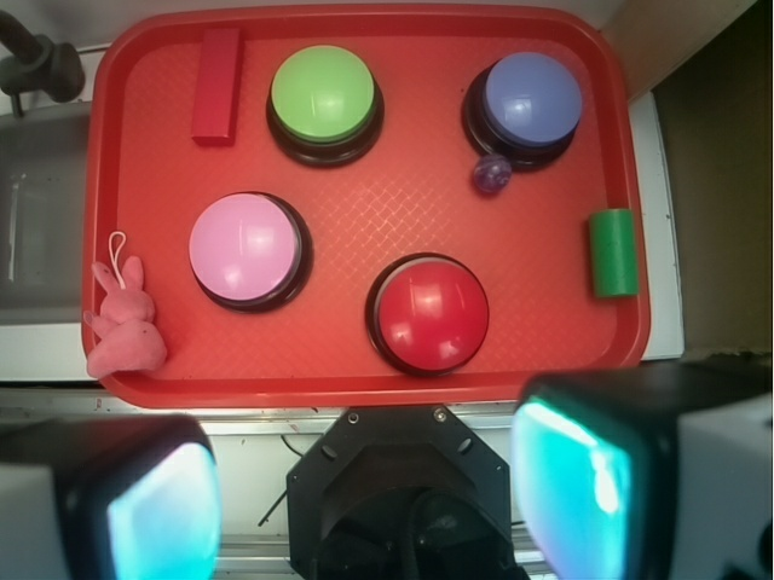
* **point-to-point distance the purple button near (529, 102)–the red tray near (364, 381):** 23cm
* **the tiny translucent purple ball near (490, 175) measured width:** 3cm
